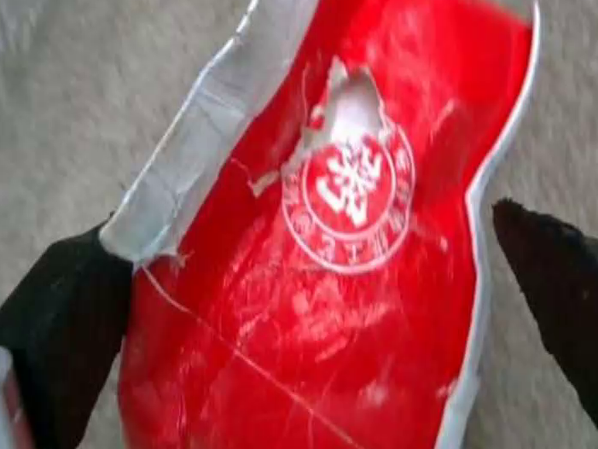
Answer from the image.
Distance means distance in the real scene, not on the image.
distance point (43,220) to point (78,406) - 9.9cm
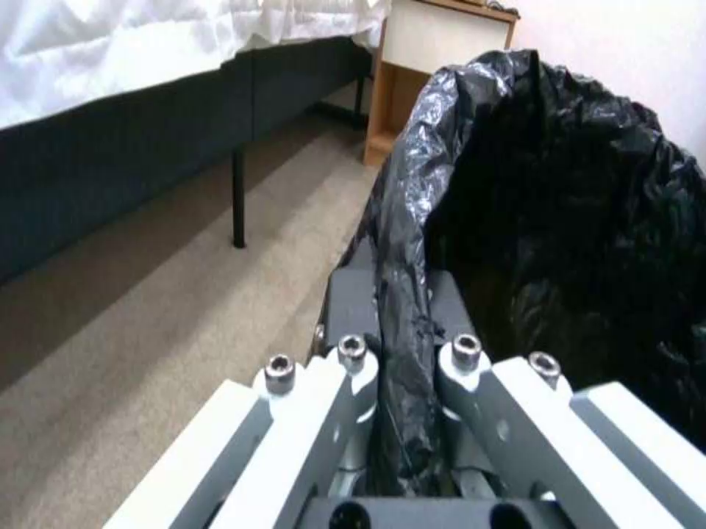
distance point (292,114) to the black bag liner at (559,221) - 77.7cm
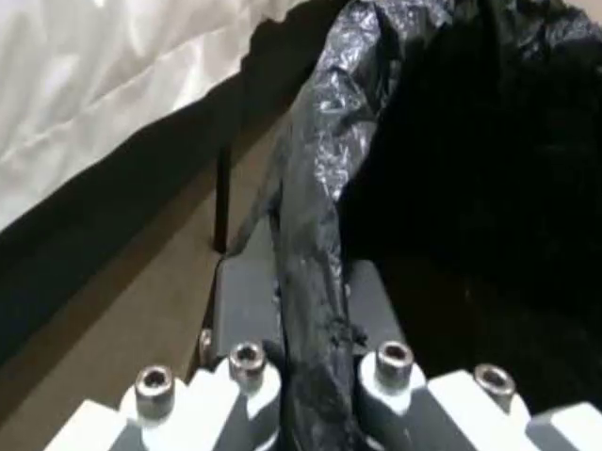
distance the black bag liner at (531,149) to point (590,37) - 3.5cm
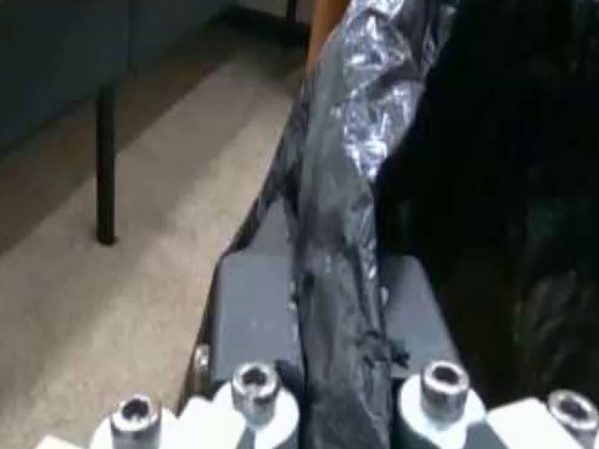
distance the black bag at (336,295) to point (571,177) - 12.9cm
